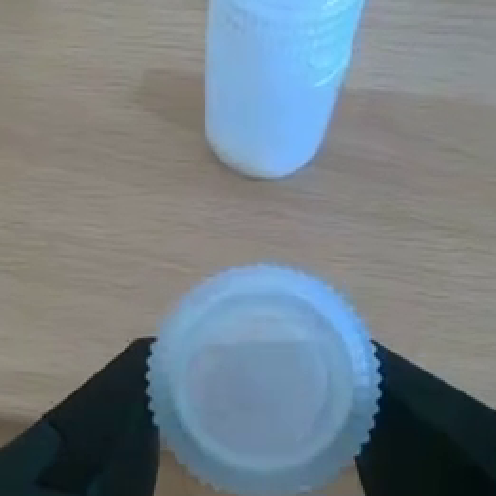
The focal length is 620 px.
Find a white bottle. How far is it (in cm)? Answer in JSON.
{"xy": [261, 379], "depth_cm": 8.5}
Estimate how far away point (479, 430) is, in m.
0.07
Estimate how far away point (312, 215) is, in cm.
16.3
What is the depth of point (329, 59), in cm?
12.9
